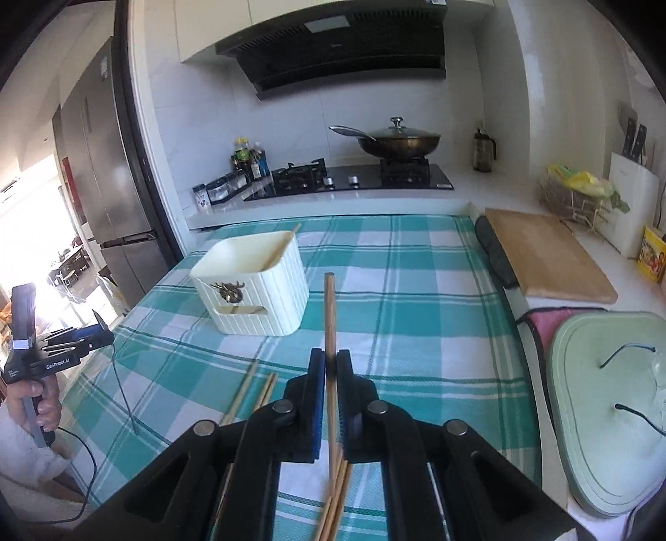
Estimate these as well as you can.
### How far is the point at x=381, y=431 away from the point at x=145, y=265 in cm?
Approximately 141.1 cm.

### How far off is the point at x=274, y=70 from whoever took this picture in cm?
80.4 cm, roughly.

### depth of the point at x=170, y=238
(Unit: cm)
About 89.4 cm.

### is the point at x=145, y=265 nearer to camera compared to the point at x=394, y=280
No.

